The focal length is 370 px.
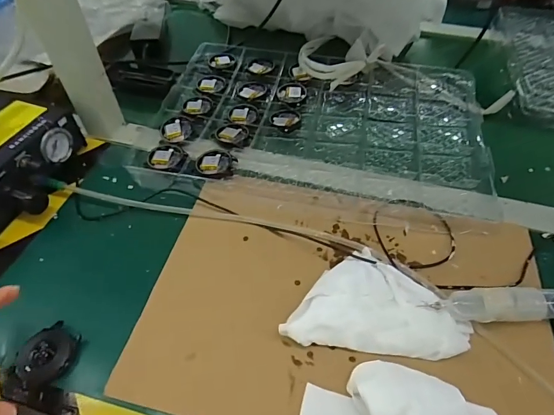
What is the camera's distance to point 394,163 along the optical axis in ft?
1.55

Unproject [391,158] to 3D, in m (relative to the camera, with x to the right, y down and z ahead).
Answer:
(0.149, -0.063, 0.480)

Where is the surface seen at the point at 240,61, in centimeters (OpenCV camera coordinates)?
(-5.9, -23.5, 59.5)

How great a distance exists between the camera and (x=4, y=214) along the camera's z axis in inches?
15.81

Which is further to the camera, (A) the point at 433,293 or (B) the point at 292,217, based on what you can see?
(B) the point at 292,217

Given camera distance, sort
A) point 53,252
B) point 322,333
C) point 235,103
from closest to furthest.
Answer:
point 322,333, point 53,252, point 235,103

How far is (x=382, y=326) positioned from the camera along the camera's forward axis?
32.2 cm

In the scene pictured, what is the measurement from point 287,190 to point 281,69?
0.25 metres

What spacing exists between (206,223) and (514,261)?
32.3 cm

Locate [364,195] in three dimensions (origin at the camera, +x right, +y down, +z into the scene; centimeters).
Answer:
(10.2, -1.4, 43.2)

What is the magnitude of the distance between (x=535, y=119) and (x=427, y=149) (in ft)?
0.73

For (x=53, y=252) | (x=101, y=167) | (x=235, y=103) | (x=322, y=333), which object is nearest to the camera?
(x=322, y=333)

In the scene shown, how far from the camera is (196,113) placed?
52.8 cm

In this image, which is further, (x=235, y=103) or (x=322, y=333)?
(x=235, y=103)

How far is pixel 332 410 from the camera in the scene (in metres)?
0.29

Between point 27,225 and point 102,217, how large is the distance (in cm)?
8.1

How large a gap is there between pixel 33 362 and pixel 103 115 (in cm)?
30.4

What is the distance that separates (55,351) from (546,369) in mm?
419

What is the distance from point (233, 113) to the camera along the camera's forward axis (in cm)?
53.3

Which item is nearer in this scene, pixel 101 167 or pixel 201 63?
pixel 101 167

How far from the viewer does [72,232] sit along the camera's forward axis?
1.344 feet

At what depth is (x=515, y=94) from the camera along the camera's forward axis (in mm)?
544

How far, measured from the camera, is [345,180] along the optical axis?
0.45m
